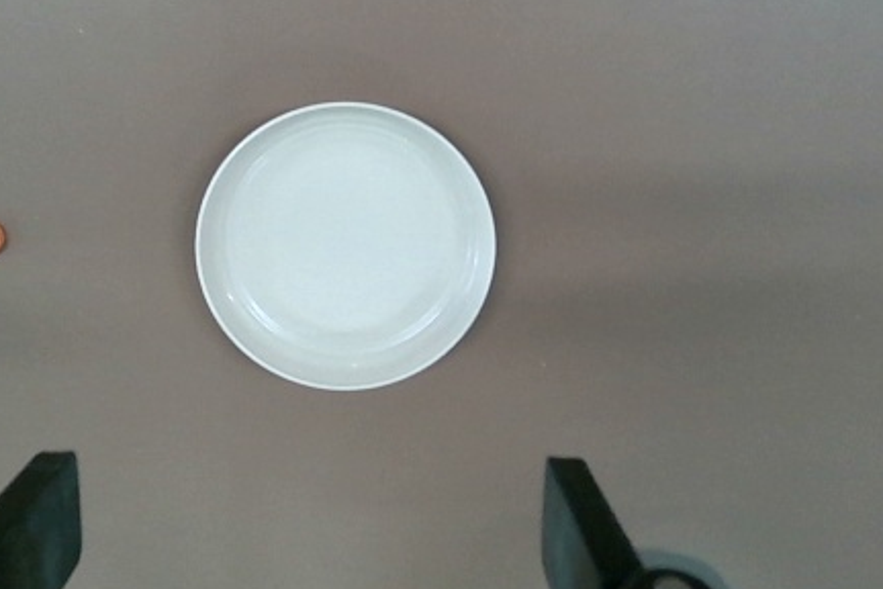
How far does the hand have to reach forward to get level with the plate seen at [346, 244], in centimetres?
38.0 cm

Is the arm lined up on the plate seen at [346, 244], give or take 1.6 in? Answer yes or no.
Yes

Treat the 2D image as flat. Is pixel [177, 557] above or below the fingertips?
Below

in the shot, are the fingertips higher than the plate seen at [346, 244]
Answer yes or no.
No

